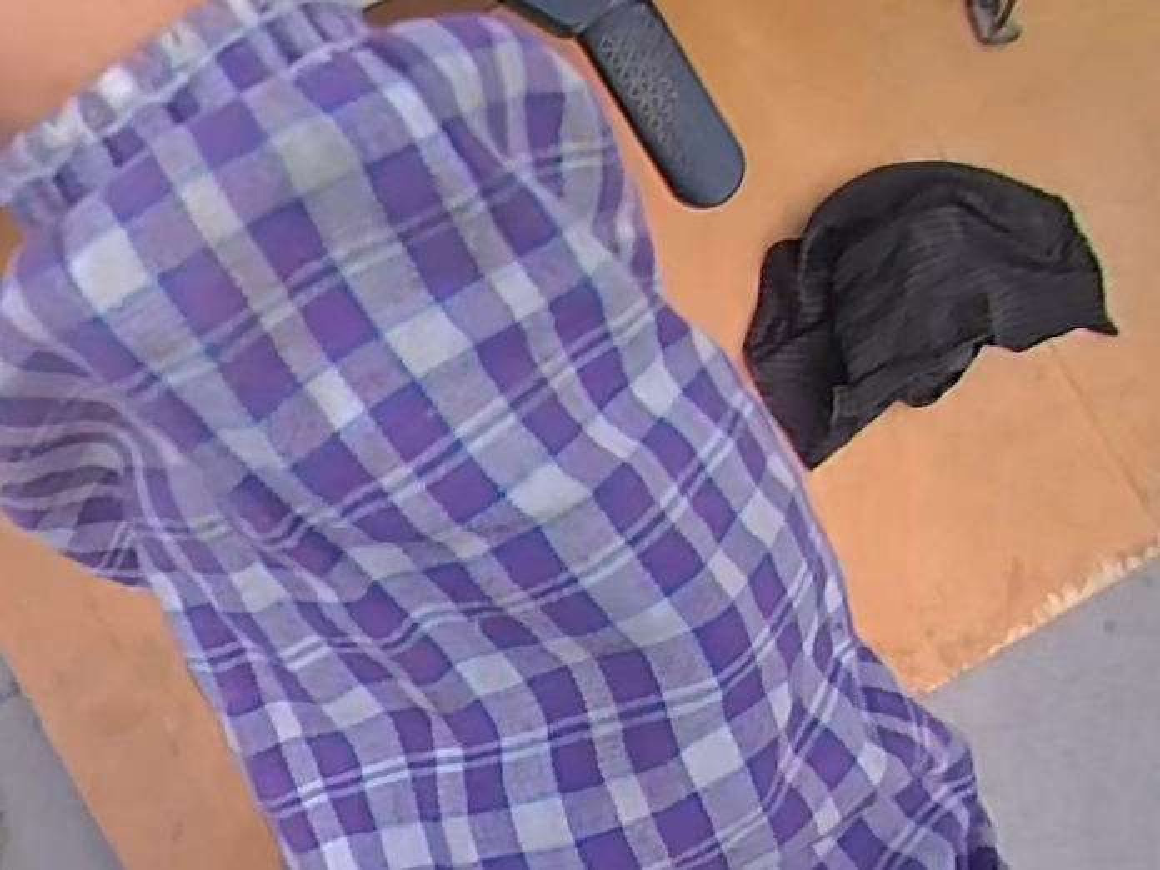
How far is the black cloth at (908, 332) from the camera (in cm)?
63.9
